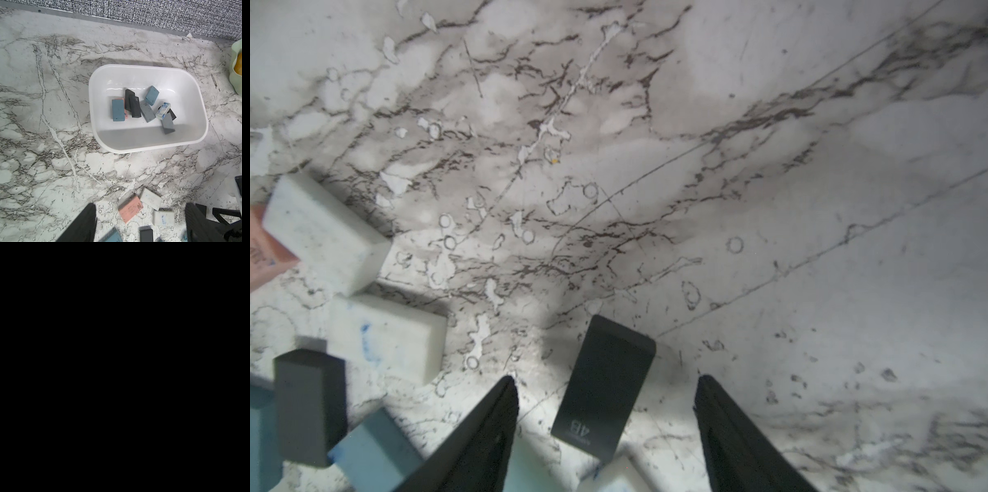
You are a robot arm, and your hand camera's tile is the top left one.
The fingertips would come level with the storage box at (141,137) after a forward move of 213 millimeters.
